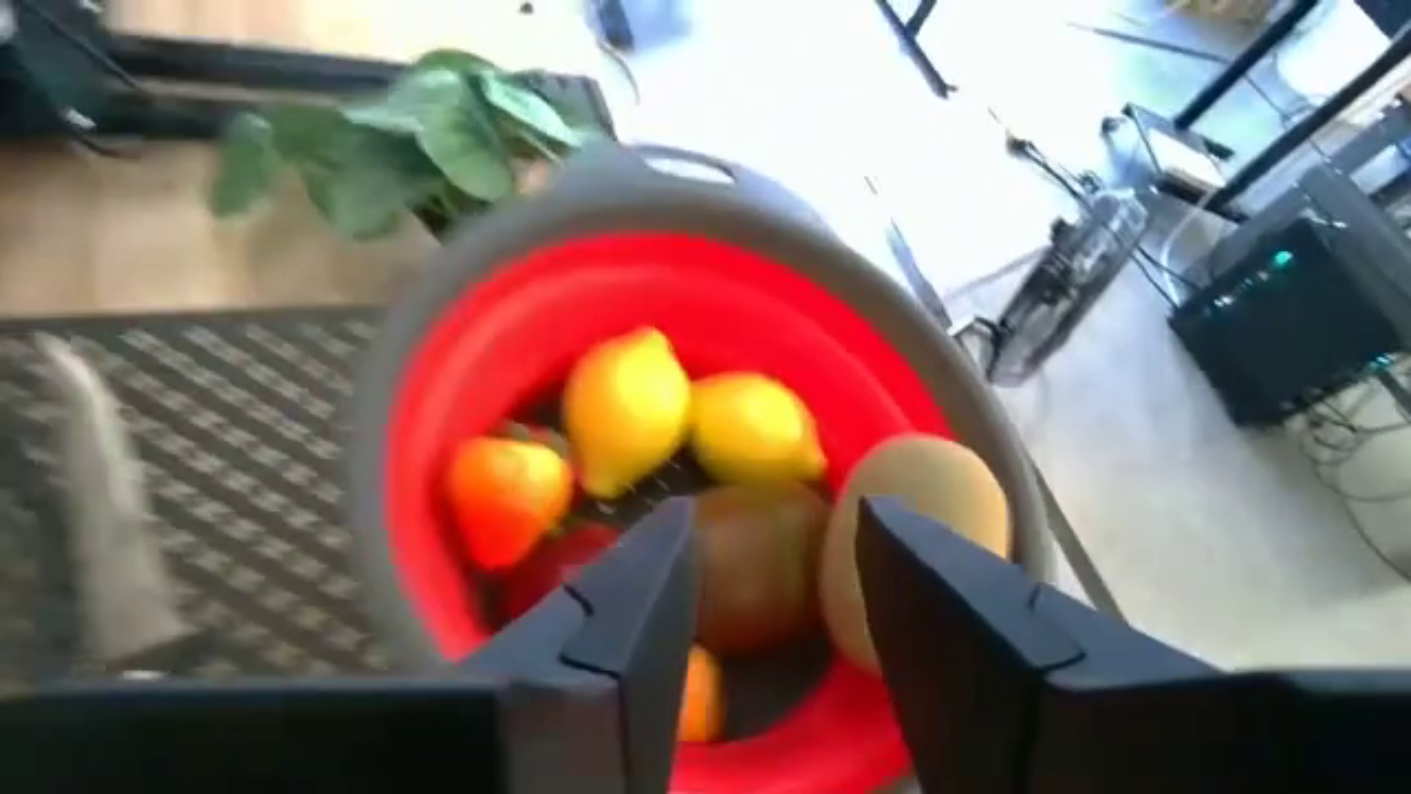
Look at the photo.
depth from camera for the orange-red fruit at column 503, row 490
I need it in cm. 20
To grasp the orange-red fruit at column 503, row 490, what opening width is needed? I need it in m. 0.03
